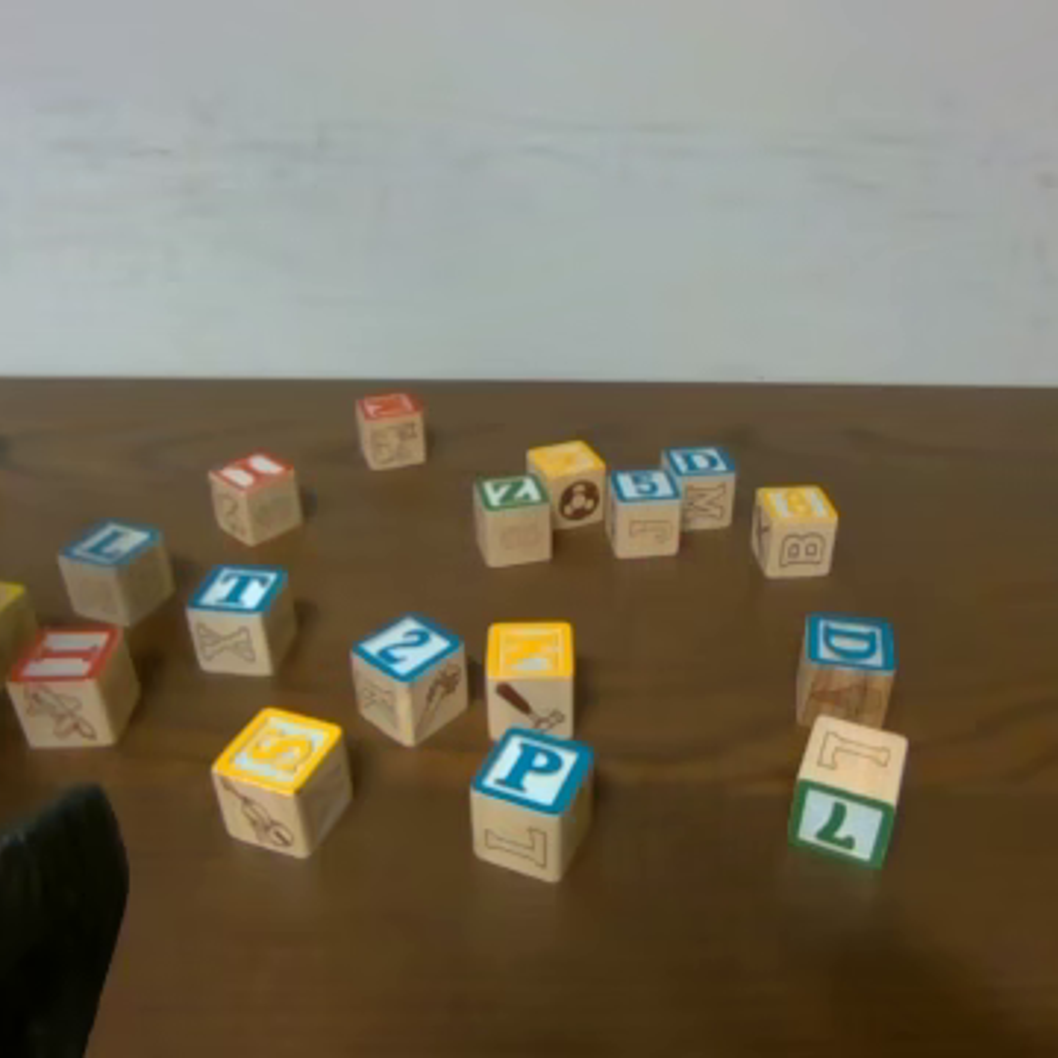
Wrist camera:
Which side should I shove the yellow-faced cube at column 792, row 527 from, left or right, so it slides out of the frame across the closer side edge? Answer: left
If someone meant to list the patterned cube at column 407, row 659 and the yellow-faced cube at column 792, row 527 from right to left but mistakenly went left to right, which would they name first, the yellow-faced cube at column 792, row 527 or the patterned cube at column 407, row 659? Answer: the patterned cube
